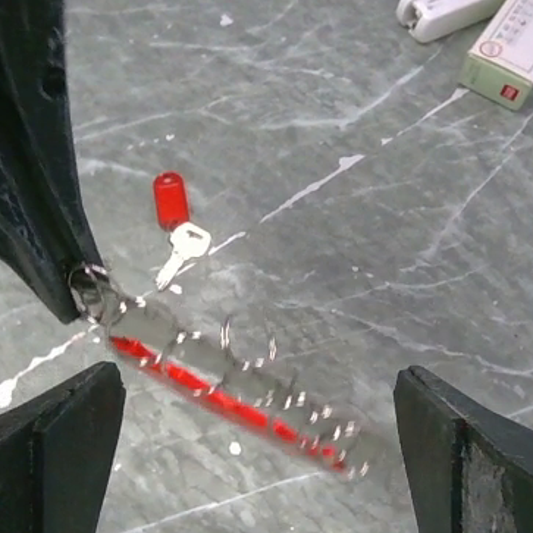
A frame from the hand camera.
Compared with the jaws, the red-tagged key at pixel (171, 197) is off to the left.
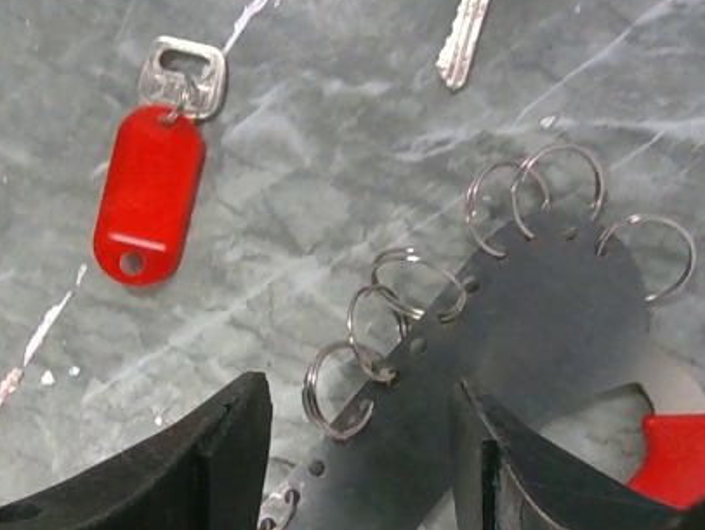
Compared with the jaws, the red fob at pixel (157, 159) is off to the left.
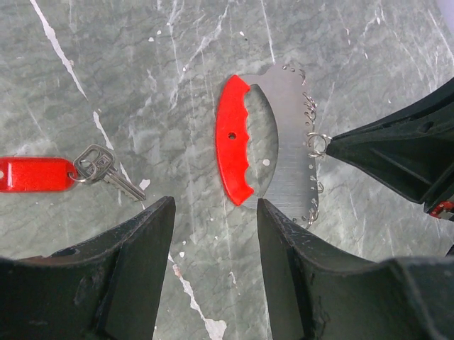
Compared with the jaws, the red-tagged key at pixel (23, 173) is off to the left.
